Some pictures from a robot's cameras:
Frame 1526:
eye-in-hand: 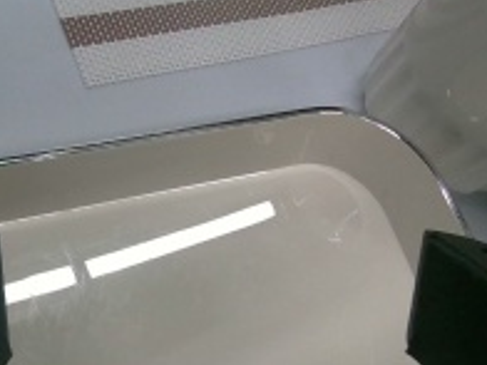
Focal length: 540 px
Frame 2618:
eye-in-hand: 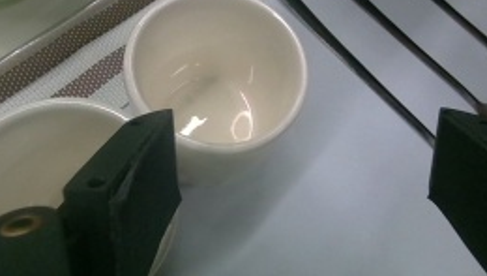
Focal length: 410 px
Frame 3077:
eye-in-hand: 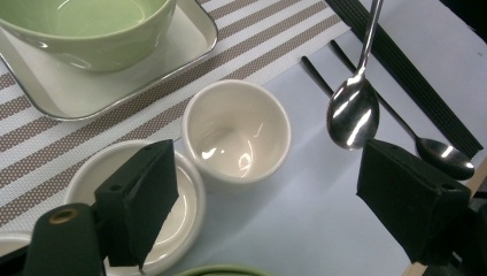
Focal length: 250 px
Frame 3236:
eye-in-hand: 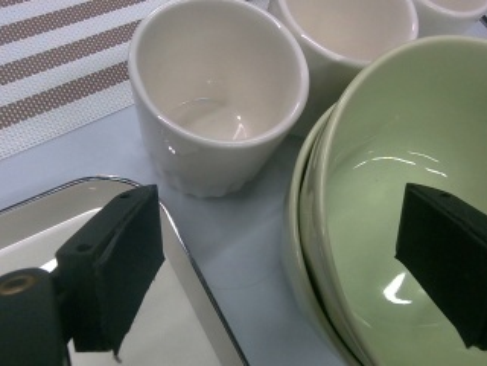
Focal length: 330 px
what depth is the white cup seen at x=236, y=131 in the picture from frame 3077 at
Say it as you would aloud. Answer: Two hundred two millimetres.
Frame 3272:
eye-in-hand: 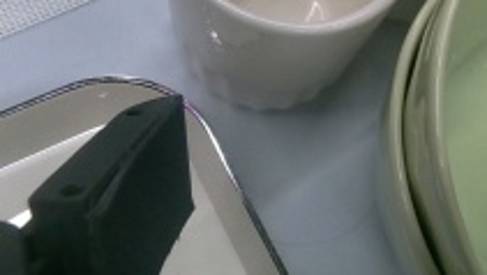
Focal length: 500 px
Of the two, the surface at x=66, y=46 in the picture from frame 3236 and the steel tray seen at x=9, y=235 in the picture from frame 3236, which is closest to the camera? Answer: The steel tray seen at x=9, y=235 in the picture from frame 3236.
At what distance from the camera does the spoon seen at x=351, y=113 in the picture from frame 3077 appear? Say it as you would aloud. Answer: One hundred sixty-four millimetres.
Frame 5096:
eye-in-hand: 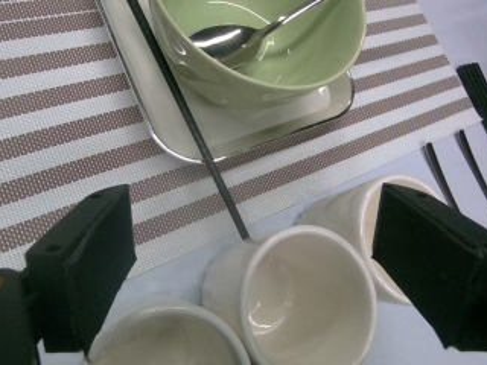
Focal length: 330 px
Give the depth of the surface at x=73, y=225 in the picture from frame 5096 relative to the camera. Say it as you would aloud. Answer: Seventy millimetres.
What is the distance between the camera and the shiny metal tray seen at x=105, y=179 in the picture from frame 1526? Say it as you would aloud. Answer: One hundred thirty-five millimetres.
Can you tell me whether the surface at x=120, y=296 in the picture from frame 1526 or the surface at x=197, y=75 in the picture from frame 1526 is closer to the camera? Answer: The surface at x=120, y=296 in the picture from frame 1526.
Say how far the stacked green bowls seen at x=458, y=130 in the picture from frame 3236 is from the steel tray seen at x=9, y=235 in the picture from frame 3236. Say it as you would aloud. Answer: One hundred ninety-two millimetres.
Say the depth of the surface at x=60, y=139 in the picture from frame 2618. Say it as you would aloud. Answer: One hundred thirty-five millimetres.
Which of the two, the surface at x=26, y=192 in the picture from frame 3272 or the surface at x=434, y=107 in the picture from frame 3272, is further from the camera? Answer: The surface at x=26, y=192 in the picture from frame 3272.
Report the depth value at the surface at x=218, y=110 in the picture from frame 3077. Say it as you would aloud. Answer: One hundred seventy-five millimetres.
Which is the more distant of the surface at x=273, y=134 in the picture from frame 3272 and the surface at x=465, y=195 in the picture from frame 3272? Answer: The surface at x=273, y=134 in the picture from frame 3272.
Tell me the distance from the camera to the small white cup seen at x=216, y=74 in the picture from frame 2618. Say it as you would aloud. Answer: One hundred ninety-seven millimetres.
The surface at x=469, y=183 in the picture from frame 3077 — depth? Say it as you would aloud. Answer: Two hundred forty-seven millimetres.
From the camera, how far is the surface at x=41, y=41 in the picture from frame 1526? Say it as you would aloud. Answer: One hundred sixty-two millimetres.
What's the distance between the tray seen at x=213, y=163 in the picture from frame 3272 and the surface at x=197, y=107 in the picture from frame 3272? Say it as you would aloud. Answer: Thirty millimetres.
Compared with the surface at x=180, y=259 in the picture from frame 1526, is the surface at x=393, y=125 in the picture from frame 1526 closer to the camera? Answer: No.
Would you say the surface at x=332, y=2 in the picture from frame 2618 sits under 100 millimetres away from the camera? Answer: No.
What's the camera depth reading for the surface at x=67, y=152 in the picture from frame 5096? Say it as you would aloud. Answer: One hundred seventy-six millimetres.
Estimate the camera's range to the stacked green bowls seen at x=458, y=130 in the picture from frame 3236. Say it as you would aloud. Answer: One hundred thirty-nine millimetres.
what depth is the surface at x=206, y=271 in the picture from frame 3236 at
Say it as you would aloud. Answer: One hundred fifty-six millimetres.
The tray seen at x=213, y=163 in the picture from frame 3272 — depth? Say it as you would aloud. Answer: One hundred forty-seven millimetres.
